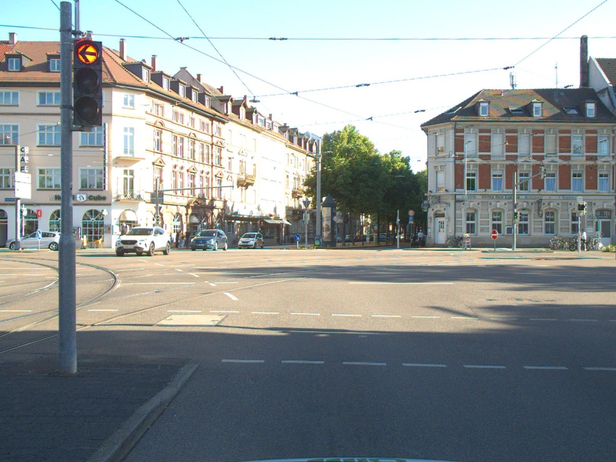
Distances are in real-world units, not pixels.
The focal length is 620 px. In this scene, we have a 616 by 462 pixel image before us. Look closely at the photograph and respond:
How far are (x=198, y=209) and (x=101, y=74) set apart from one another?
64.4m

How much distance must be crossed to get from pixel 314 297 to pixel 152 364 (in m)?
6.79

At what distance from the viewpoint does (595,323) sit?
1020 centimetres

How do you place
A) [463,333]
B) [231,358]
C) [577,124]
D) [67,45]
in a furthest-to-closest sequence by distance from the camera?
[577,124], [463,333], [231,358], [67,45]

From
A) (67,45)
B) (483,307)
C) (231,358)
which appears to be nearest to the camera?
(67,45)

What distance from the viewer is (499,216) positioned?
58.1 metres

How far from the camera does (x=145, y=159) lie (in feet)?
192

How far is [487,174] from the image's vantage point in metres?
57.5

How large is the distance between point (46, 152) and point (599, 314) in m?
55.6

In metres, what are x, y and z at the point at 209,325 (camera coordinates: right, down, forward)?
(-1.45, 1.31, 9.16)

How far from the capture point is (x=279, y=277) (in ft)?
59.6

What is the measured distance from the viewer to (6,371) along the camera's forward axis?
6.25m

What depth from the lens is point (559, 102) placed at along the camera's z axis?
59990 millimetres

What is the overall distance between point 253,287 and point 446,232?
148 feet

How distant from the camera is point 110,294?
13726mm

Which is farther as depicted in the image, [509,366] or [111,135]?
[111,135]

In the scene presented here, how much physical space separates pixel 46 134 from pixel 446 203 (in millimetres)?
37516

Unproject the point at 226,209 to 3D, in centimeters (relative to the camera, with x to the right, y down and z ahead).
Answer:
(-1004, -249, 7678)

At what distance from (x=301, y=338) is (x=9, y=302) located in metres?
6.78

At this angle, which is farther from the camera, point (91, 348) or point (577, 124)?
point (577, 124)

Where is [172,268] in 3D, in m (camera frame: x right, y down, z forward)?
(-4.83, 1.28, 22.28)

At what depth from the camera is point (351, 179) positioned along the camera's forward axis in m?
66.9
